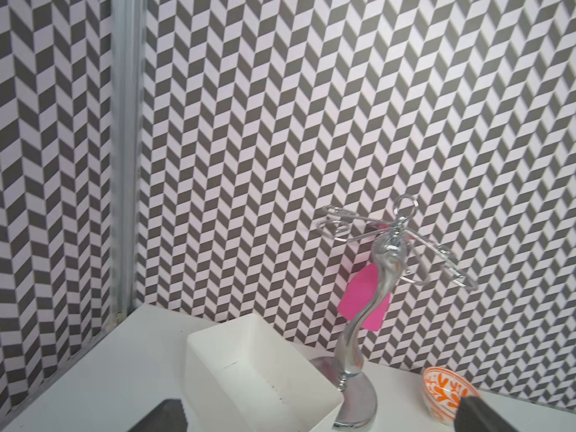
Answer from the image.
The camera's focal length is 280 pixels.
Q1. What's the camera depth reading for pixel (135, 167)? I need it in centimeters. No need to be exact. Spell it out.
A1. Fifty-four centimetres.

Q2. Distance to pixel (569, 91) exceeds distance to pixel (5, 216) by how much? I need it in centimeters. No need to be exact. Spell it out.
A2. Nine centimetres.

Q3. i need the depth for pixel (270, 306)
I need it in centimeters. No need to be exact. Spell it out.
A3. Fifty-nine centimetres.

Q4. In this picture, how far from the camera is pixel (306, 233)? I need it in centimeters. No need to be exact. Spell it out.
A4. Fifty-five centimetres.

